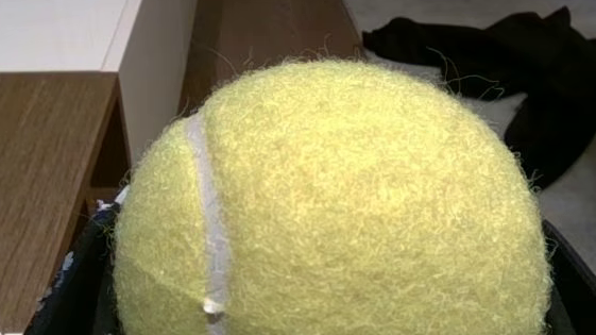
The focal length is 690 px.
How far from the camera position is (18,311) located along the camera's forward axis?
44.7 cm

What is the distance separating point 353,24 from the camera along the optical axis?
184.6cm

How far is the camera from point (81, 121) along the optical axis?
0.647 metres

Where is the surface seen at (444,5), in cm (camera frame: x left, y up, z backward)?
(-38.0, 42.3, -194.6)

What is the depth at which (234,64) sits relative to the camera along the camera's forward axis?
1671mm

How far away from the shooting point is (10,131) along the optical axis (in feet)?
2.046

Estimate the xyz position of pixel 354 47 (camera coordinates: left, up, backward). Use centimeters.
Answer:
(-12.7, 28.7, -175.1)

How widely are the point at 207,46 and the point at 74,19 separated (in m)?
0.913

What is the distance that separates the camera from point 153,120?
3.113 feet

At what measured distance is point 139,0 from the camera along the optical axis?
2.888 ft

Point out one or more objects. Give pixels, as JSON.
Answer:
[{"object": "fuzzy yellow-green tennis ball", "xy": [352, 284]}]

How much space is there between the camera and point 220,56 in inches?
66.55
